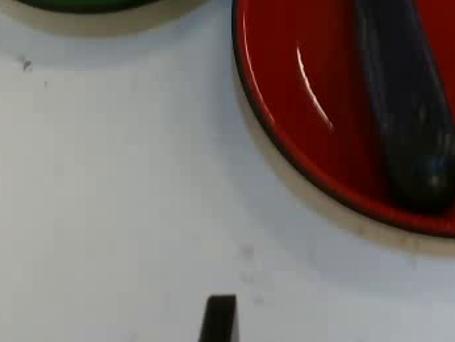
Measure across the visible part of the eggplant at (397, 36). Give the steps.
Actual span ~ 3.4 cm
Opposite edges: (358, 46), (423, 30)
Apparent span = sqrt((423 - 358)**2 + (46 - 30)**2) = 67 px
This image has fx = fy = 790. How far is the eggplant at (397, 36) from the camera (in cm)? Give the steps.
Depth = focal length * actual span / apparent span = 790 * 3.4 / 67 = 40.1 cm
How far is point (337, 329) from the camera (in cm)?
41.1
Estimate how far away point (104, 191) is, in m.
0.455
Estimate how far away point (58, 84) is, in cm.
47.8
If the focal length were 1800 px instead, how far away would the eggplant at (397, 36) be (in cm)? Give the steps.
Depth = focal length * actual span / apparent span = 1800 * 3.4 / 67 = 91.3 cm
